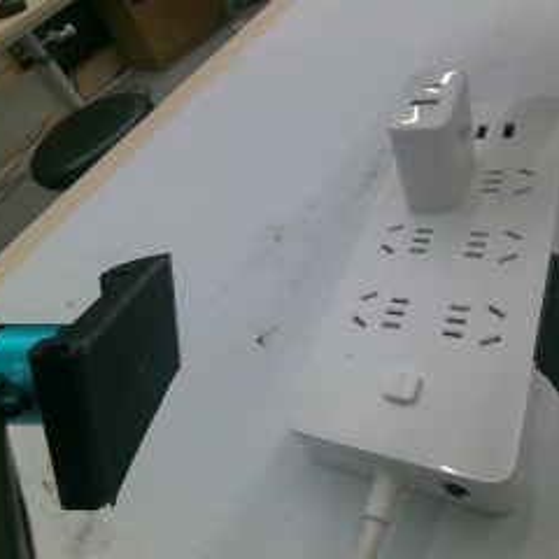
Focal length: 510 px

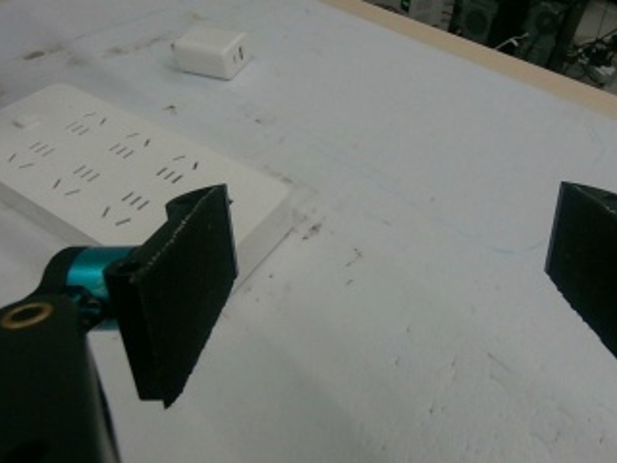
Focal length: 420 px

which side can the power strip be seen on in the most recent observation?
left

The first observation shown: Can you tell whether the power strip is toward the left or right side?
right

